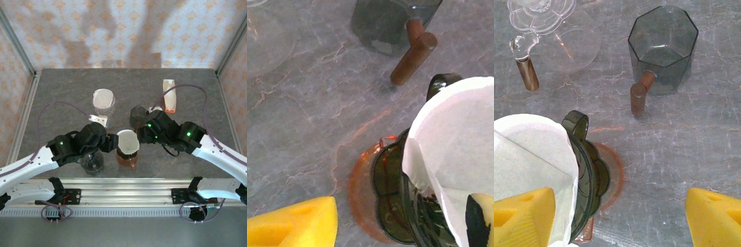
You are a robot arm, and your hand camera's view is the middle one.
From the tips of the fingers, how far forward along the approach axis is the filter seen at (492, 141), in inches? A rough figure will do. 3in
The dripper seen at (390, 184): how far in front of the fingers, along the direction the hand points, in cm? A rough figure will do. 9cm
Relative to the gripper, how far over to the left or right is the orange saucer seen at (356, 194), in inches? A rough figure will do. left: 2in
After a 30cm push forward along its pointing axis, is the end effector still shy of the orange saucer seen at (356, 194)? no
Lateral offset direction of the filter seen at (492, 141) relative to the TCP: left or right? right
